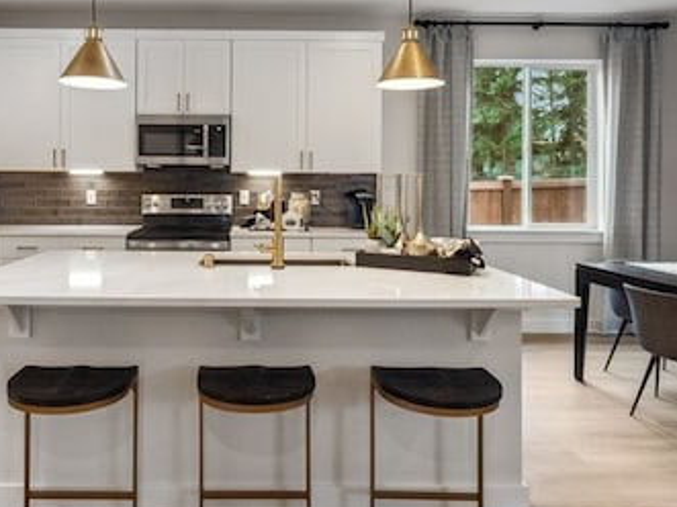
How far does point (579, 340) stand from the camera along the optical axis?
4.04 meters

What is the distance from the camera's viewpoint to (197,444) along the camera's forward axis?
7.36 ft

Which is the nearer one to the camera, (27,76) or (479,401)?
(479,401)

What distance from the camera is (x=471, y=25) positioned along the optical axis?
475 centimetres

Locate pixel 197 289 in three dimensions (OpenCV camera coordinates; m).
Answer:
(-0.48, 0.12, 1.94)

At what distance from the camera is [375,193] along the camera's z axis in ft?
15.8

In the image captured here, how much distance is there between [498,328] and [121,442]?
1475 millimetres

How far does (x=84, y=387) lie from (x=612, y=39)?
4.82 meters

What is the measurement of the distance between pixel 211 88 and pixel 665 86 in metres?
3.75

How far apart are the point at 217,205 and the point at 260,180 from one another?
423 millimetres

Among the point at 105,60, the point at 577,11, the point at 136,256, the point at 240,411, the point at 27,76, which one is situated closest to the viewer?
the point at 240,411

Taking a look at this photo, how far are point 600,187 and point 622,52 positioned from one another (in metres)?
1.10

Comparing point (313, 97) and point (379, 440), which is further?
point (313, 97)

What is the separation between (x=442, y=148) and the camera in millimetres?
4753

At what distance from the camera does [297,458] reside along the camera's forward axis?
231 centimetres

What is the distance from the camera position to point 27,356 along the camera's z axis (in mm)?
2090

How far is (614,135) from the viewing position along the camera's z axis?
4996 millimetres

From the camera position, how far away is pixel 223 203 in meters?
4.50

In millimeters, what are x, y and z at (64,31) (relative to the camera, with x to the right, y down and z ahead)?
(-2082, -1680, 4017)

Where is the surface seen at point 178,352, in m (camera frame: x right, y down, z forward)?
(-0.61, 0.37, 2.19)

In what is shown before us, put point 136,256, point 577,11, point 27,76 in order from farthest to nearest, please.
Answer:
point 577,11 → point 27,76 → point 136,256

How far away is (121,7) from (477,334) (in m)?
3.63

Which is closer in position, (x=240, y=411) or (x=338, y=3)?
(x=240, y=411)
